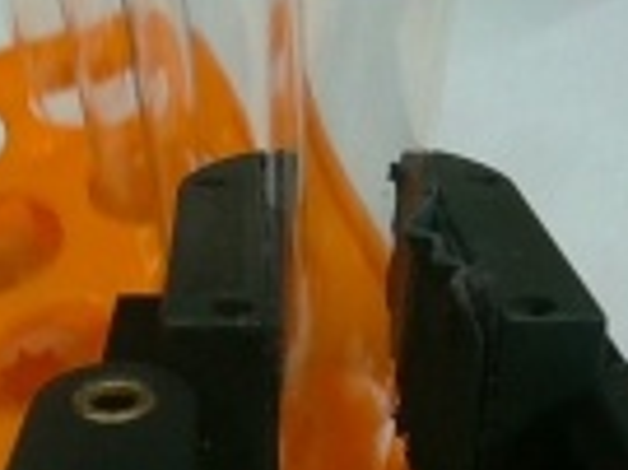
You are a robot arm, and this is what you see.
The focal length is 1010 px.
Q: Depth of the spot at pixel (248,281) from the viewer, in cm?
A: About 7.7 cm.
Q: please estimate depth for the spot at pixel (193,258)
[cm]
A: About 8.0 cm.
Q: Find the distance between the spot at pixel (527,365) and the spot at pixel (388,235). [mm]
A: About 15 mm.
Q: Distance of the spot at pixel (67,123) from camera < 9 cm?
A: No.
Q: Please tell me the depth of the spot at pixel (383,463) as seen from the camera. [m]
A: About 0.091 m.
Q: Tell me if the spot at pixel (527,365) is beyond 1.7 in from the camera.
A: Yes.
